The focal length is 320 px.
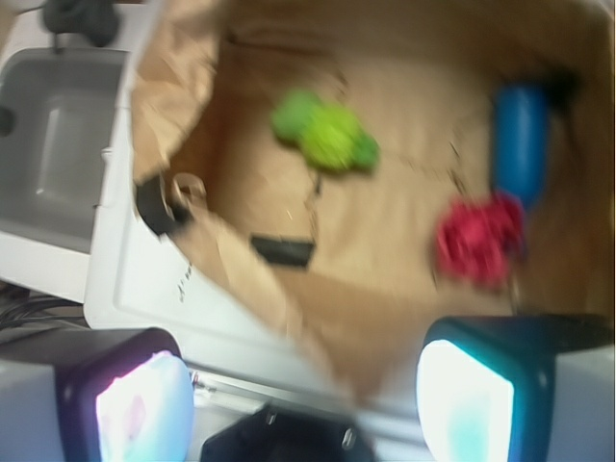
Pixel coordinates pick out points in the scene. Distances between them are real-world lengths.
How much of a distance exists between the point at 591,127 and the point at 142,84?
0.808 feet

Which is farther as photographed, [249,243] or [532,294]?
[249,243]

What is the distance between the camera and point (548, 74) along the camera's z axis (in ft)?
0.615

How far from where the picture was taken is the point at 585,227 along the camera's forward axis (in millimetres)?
157

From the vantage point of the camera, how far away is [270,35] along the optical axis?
232 millimetres

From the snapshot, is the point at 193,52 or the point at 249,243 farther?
the point at 249,243

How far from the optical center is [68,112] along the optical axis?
331 millimetres

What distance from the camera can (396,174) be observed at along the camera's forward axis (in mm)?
236

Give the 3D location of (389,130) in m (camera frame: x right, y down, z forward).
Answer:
(0.073, -0.079, 0.236)

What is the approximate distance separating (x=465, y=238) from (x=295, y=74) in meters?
0.169

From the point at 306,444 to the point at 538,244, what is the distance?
0.206 metres

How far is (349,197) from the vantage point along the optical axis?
0.237 metres

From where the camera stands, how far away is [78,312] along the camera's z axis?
274mm

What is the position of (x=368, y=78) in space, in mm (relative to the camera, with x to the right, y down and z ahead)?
(57, -119, 237)

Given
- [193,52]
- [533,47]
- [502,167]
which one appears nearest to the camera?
[193,52]

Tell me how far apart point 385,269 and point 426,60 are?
0.158 m

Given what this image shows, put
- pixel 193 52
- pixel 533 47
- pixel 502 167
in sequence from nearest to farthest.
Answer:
pixel 193 52 < pixel 533 47 < pixel 502 167

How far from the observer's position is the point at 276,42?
23.5 centimetres

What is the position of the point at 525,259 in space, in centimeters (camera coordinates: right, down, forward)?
(15.1, 1.5, 19.8)

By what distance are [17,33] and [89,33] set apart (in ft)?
0.399

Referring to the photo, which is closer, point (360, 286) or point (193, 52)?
point (193, 52)

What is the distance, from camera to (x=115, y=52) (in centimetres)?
26.8

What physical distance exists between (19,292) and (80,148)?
0.160 m
